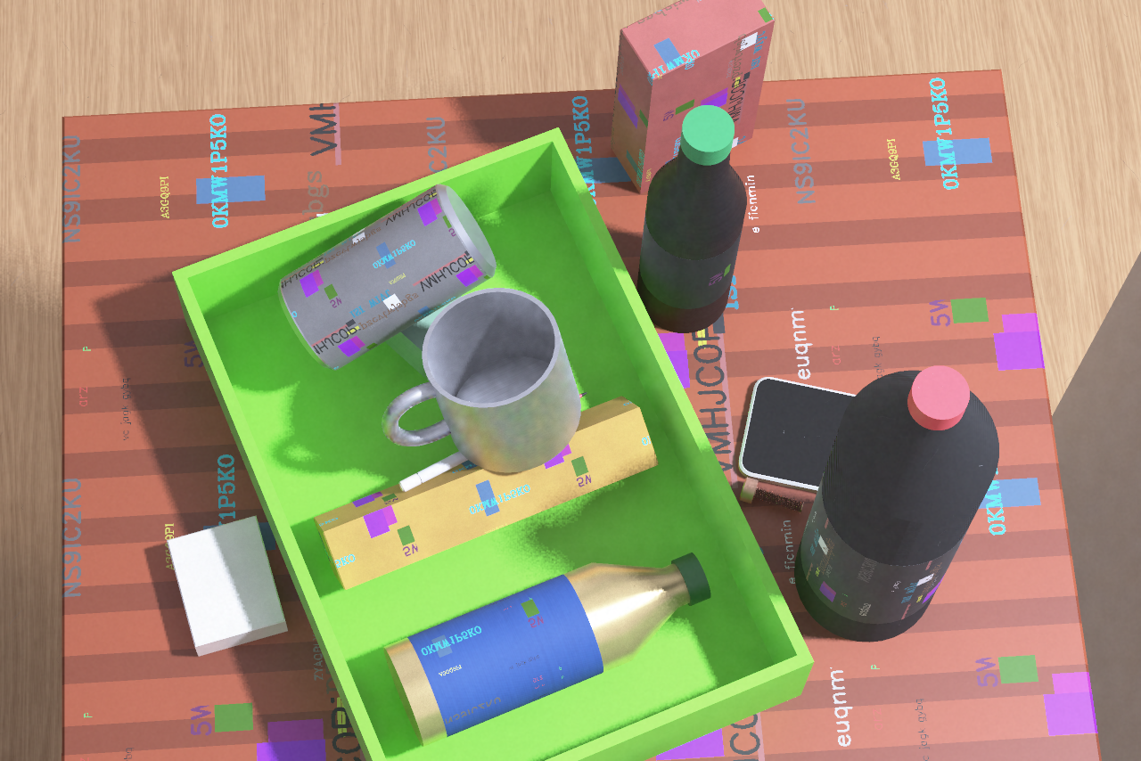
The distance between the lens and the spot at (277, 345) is 1.71 m.
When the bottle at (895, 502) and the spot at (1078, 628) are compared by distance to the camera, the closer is the bottle at (895, 502).
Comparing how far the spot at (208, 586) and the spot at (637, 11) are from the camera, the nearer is the spot at (208, 586).
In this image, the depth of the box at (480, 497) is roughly 1.62 m.
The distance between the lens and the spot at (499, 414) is 1.56 m.
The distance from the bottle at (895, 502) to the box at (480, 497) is 0.30 m.
